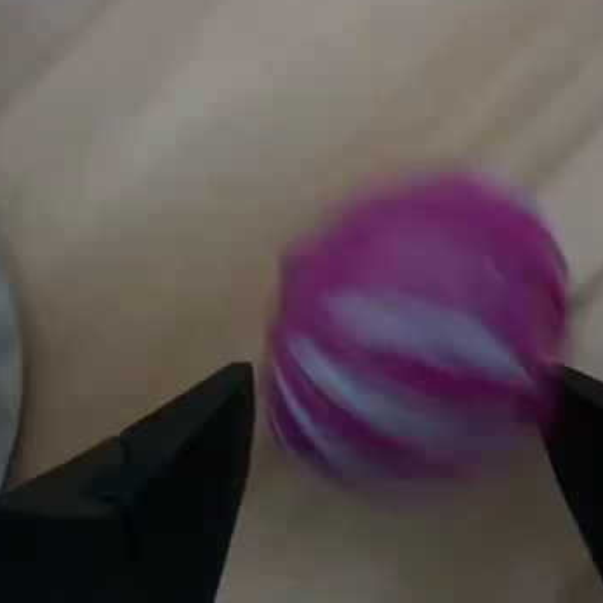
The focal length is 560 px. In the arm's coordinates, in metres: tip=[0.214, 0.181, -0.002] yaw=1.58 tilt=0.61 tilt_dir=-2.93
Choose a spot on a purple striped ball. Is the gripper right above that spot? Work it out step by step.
Purple striped ball: pixel (414, 351)
Where the gripper would land: (397, 393)
Gap right in the picture ≈ 0.004 m
Gap up in the picture ≈ 0.006 m
Picture right, in the arm's axes = (cos(yaw), sin(yaw)) = (cos(1.58), sin(1.58)) = (-0.009, 1.000)
Picture up, in the arm's axes = (-sin(yaw), cos(yaw)) = (-1.000, -0.009)
Move = gap right * picture right + gap up * picture up = 0.004 * (-0.009, 1.000) + 0.006 * (-1.000, -0.009) = (-0.006, 0.004) m
Target = tip + move = (0.214, 0.181) + (-0.006, 0.004) = (0.208, 0.185) m
Length of the move = sqrt((-0.006)^2 + 0.004^2) = 0.007 m
Lined up (within 0.02 m)? 0.007 < 0.02, so yes
